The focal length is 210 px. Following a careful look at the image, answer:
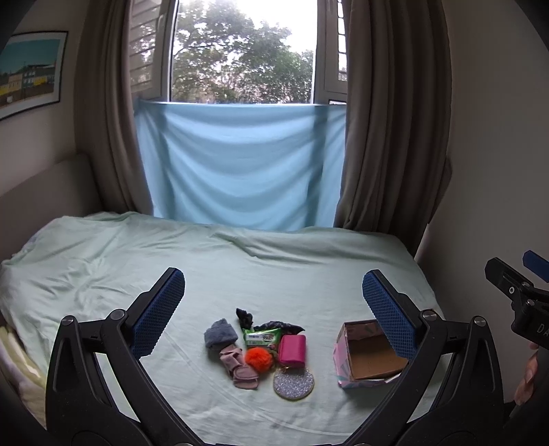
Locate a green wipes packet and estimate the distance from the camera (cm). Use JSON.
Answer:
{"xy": [262, 336], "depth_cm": 48.5}

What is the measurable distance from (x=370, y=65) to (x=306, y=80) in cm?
40.4

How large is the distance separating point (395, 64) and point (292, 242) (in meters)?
0.909

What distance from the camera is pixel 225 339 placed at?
44.8 centimetres

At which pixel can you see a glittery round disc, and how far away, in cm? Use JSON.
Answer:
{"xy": [293, 383], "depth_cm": 38.4}

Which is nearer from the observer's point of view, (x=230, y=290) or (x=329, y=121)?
(x=230, y=290)

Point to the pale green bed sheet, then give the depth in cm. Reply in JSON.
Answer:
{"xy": [240, 268], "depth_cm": 76.2}

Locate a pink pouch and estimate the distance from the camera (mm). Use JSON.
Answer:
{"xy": [292, 349], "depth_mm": 448}

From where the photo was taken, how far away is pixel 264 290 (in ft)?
2.205

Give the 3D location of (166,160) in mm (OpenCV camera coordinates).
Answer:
(-580, -303, 1026)

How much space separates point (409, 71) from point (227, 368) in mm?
1218

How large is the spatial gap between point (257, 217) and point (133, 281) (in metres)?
0.703

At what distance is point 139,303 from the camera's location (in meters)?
0.076

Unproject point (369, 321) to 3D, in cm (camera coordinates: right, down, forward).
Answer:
(24.5, 27.0, 44.5)

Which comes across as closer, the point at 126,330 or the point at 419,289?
the point at 126,330

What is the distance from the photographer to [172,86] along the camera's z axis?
997 mm

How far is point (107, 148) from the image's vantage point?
869 millimetres

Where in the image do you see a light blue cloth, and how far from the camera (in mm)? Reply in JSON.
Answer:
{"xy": [240, 164], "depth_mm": 1020}

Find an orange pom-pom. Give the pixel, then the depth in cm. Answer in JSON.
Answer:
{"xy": [259, 359], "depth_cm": 42.0}

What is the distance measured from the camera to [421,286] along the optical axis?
645mm

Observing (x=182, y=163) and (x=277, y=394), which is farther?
(x=182, y=163)

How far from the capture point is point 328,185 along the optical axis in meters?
1.033

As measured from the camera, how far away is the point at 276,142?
3.180 feet
